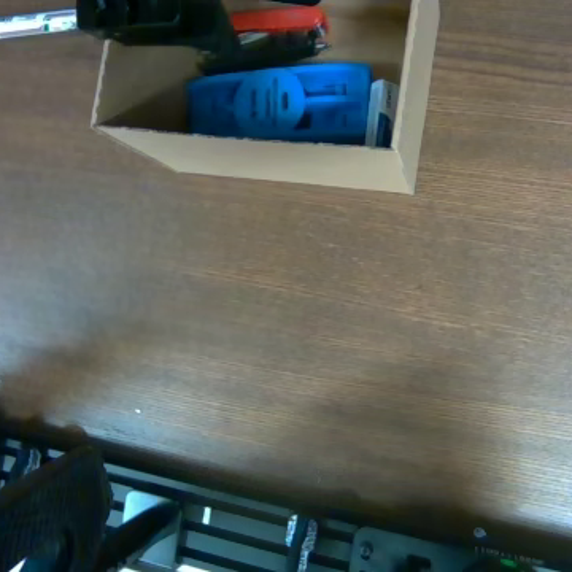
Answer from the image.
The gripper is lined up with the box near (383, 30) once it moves 0.018 meters to the right and 0.084 meters up.
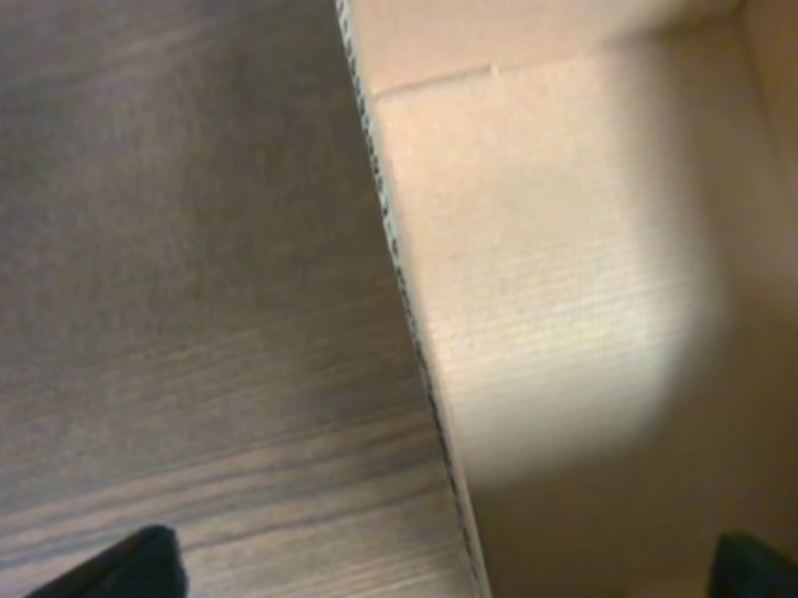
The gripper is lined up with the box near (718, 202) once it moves 0.093 meters to the right and 0.026 meters up.
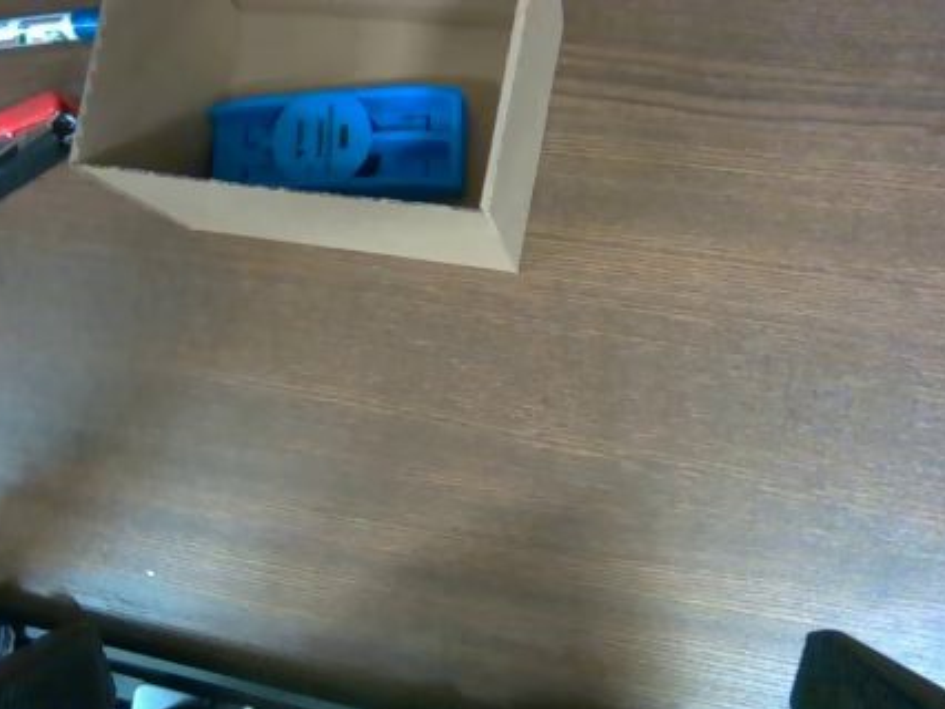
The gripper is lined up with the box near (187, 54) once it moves 0.142 meters to the left and 0.079 meters up.
